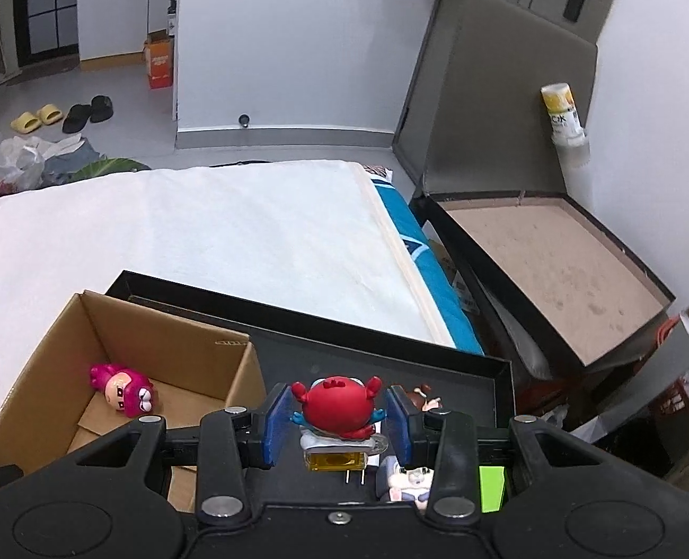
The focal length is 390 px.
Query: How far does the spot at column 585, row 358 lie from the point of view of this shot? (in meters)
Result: About 0.451 m.
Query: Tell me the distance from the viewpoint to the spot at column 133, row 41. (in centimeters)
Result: Maybe 195.3 cm.
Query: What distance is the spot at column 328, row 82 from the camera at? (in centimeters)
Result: 143.6 cm, roughly.
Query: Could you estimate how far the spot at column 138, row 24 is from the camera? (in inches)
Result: The spot at column 138, row 24 sits about 73.9 in away.
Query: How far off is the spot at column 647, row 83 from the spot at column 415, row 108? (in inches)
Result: Estimated: 41.4 in.
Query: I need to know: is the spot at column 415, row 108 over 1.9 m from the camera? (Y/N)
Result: N.
